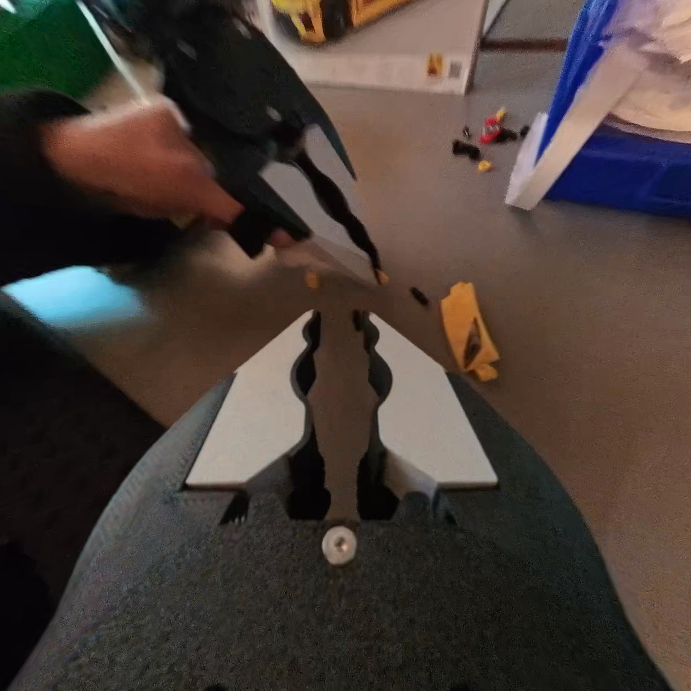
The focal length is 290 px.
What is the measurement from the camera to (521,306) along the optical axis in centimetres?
19.5

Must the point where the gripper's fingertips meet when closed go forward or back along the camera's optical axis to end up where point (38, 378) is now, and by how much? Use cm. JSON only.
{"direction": "forward", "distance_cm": 8.7}

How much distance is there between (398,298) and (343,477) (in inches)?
5.10

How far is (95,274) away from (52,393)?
148mm

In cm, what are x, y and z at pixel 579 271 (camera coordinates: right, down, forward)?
(15.8, -5.0, 19.6)

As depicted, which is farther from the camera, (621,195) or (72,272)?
(72,272)

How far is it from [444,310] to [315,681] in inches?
7.53

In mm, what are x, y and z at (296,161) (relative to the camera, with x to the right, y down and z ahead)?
(-30, -114, 180)

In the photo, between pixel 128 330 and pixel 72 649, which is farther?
pixel 128 330

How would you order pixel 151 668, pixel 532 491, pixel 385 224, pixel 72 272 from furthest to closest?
pixel 72 272 → pixel 385 224 → pixel 532 491 → pixel 151 668

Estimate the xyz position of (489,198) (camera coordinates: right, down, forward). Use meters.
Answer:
(0.119, -0.121, 0.239)

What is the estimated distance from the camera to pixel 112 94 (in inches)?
20.34

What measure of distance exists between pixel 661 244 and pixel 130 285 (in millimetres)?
438

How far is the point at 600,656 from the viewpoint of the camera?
38mm

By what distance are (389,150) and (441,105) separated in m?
0.079

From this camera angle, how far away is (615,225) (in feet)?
0.670

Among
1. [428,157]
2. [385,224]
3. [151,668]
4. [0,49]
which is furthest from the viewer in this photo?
[0,49]

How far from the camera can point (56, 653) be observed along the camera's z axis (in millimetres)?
42

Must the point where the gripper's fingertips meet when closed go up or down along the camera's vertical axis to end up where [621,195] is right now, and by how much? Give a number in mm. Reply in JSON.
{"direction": "up", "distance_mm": 83}

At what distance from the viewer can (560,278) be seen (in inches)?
7.77

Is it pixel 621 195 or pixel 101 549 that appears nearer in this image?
pixel 101 549

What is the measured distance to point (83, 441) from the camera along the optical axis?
20.3 cm

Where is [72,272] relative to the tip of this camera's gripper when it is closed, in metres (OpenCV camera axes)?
(-0.306, -0.067, 0.173)

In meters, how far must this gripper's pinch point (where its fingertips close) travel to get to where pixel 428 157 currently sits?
0.219

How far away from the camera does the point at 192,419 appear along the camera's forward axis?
3.07 inches

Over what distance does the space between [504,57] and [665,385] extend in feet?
1.201

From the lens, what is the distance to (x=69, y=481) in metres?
0.193
